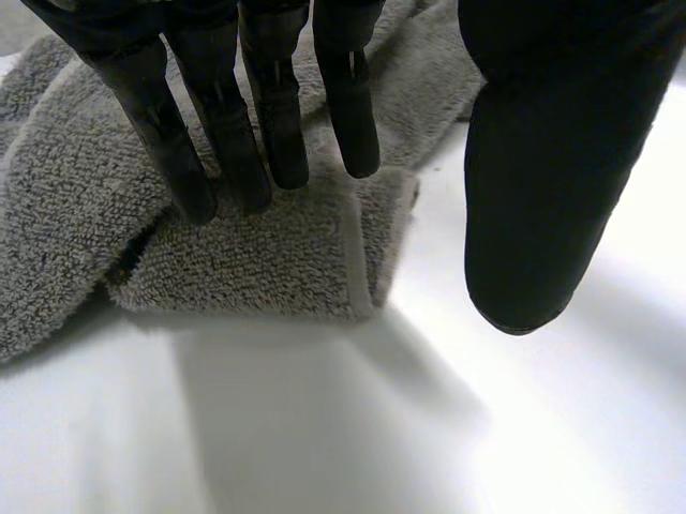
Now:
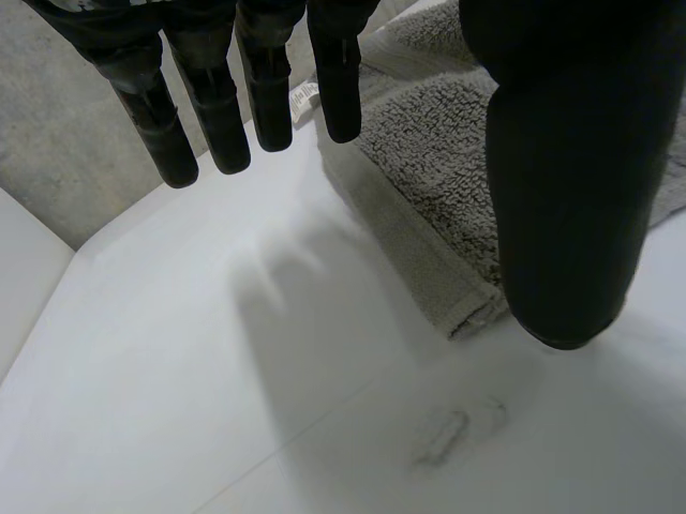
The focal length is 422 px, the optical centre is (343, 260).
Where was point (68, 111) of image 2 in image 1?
out of view
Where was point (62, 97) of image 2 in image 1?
out of view
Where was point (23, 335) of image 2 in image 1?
out of view
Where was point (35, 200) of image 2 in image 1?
out of view
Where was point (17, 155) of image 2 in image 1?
out of view
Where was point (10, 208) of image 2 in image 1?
out of view
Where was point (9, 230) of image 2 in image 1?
out of view
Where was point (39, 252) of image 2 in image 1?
out of view
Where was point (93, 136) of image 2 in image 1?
out of view
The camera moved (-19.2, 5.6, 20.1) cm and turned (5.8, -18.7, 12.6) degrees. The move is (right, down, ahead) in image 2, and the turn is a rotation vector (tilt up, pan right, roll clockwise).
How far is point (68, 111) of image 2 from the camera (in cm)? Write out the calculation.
Same point in image 1: out of view, so can't triangulate
Depth: about 52.5 cm
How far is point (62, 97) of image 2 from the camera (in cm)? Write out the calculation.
Same point in image 1: out of view, so can't triangulate
Depth: about 51.7 cm
